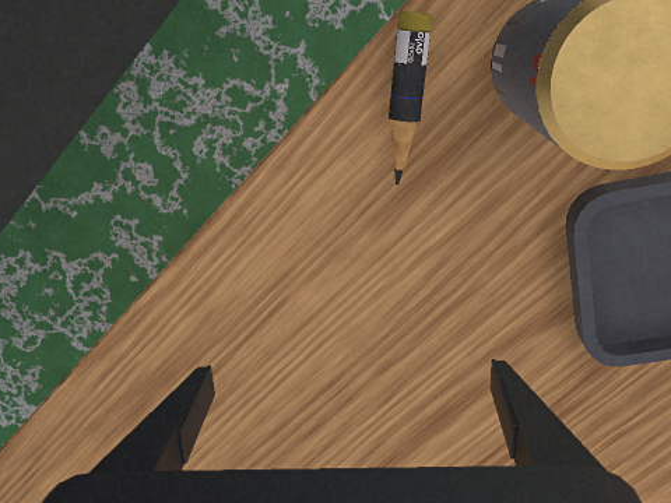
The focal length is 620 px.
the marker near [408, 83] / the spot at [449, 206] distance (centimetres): 7.8
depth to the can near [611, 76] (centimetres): 21.5
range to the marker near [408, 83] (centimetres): 32.3
